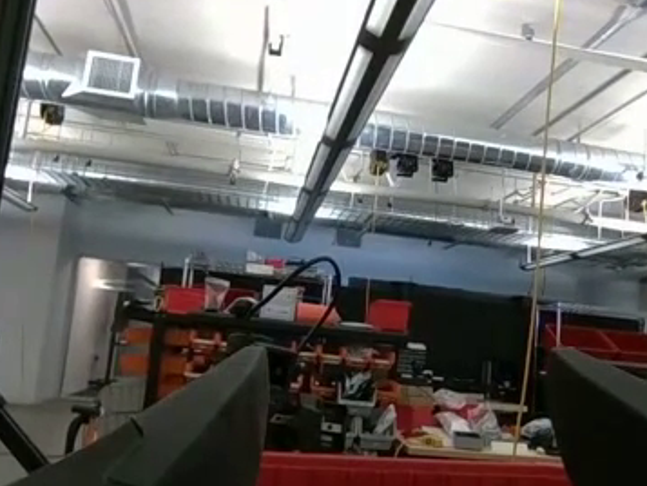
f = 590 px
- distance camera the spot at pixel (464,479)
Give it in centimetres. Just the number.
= 51.7
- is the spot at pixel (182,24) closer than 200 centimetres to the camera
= No
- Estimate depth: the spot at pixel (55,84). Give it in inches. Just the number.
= 139.3
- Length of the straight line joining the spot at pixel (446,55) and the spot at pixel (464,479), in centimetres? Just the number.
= 321.0
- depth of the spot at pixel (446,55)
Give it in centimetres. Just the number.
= 339.6
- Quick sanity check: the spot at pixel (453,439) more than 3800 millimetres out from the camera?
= No
